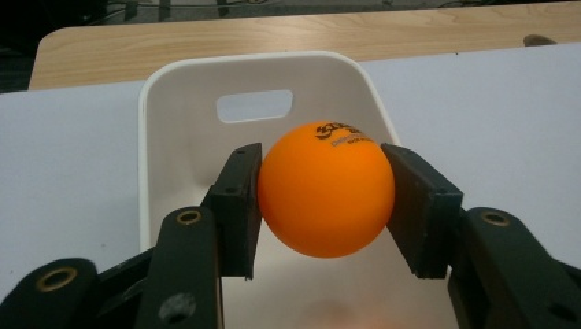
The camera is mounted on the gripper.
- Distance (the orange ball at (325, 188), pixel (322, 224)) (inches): 0.4
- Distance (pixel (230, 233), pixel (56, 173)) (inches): 7.5
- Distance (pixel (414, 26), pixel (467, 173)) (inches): 8.4
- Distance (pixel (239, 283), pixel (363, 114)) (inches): 4.7
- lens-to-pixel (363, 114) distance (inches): 5.5
